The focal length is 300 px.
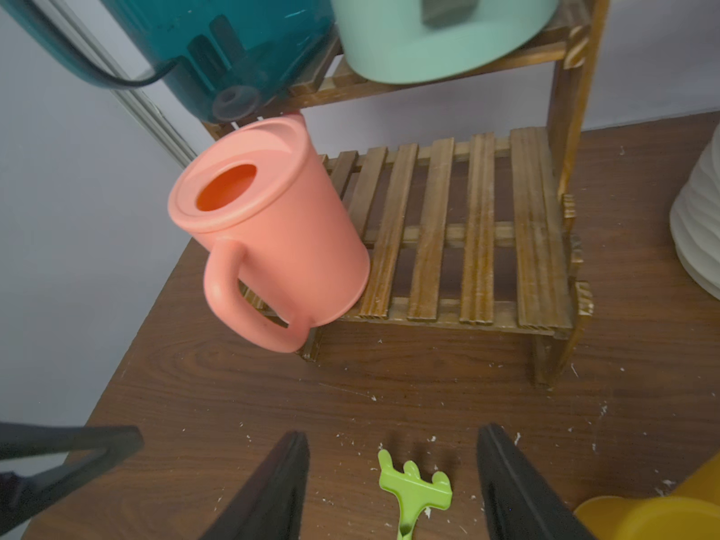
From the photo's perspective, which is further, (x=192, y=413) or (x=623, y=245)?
(x=192, y=413)

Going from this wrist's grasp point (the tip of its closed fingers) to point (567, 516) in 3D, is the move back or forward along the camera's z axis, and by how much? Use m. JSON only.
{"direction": "back", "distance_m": 0.037}

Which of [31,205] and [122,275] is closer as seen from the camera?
[31,205]

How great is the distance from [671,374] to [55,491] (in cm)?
47.2

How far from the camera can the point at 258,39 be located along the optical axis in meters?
0.215

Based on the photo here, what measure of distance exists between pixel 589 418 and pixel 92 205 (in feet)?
2.561

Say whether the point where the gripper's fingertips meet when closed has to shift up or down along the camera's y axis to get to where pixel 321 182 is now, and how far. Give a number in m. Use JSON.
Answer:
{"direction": "up", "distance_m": 0.103}

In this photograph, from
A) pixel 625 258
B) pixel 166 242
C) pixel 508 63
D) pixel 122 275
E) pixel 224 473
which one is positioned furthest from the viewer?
pixel 166 242

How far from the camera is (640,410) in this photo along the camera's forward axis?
26.6 centimetres

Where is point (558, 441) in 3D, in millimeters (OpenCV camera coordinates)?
(191, 153, 277)

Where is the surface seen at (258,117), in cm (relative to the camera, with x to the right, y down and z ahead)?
(-7.6, -10.8, 23.5)

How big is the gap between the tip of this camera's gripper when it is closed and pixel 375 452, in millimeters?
274

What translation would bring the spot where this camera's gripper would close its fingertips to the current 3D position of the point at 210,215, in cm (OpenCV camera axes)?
(-8.7, -7.9, 7.5)

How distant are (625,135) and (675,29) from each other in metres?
0.122

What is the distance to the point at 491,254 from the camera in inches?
8.94

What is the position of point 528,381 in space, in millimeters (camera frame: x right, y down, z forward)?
(181, 111, 311)

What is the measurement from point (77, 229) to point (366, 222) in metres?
0.542

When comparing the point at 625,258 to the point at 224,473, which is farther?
the point at 224,473

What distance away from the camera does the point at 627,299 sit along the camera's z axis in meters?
0.316

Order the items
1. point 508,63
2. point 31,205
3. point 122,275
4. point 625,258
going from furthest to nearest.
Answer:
point 122,275 → point 31,205 → point 625,258 → point 508,63

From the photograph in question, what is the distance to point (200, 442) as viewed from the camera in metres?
0.416

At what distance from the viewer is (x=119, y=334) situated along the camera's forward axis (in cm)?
56.5

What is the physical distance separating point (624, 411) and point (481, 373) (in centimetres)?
13.0

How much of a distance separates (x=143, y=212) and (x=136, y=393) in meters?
0.327

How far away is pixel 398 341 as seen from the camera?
0.388 meters

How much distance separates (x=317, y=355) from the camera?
0.420 meters

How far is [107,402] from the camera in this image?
0.517 m
